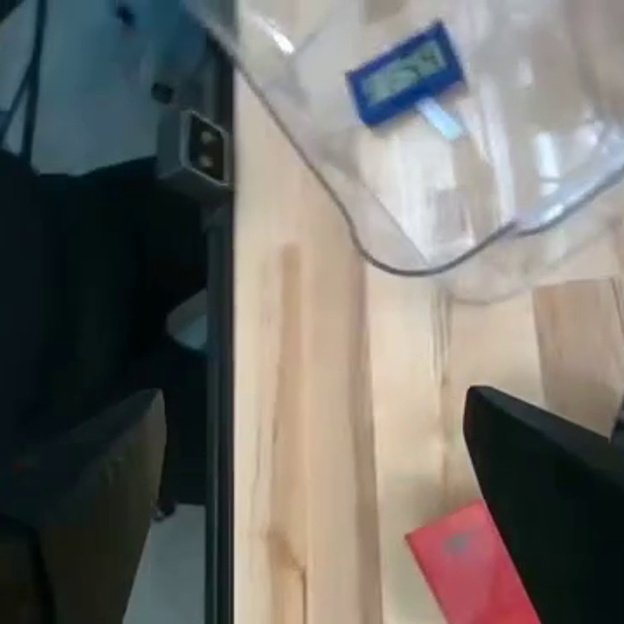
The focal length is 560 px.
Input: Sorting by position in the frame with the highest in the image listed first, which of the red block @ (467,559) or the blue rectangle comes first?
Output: the blue rectangle
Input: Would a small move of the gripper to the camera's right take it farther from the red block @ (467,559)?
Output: no
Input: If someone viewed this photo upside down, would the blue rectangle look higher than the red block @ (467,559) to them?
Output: no
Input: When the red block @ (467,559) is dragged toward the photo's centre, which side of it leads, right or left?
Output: left
